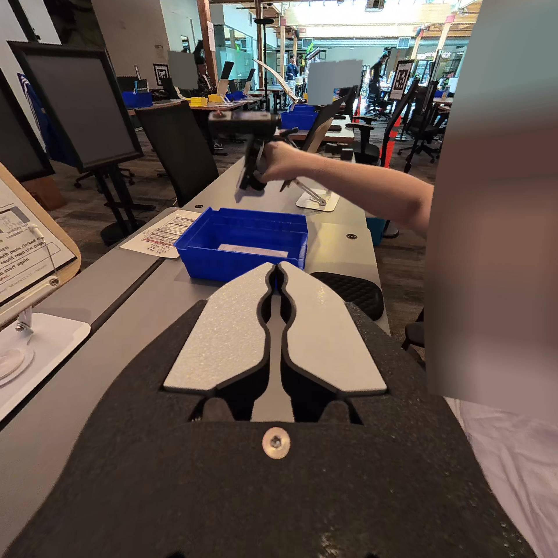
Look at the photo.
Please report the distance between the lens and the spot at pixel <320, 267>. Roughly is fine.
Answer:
Approx. 0.63m.
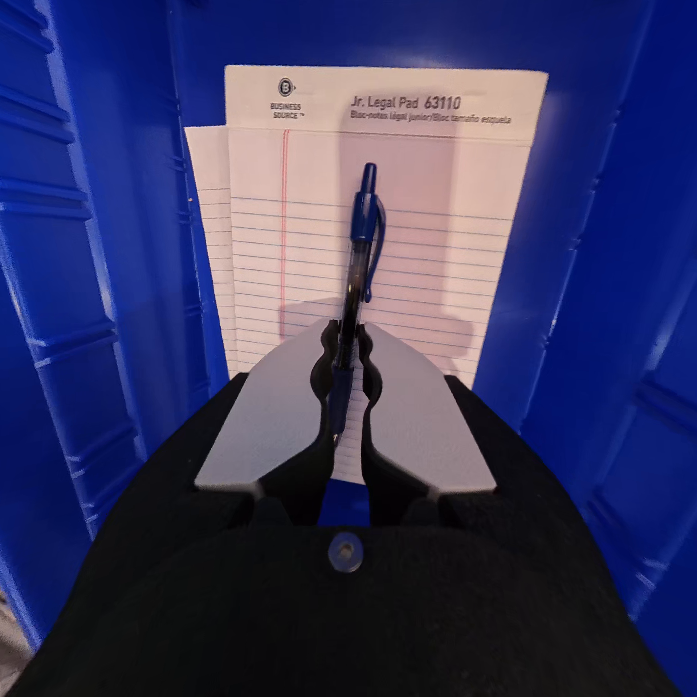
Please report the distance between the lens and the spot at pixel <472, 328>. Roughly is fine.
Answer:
Approx. 0.14m.
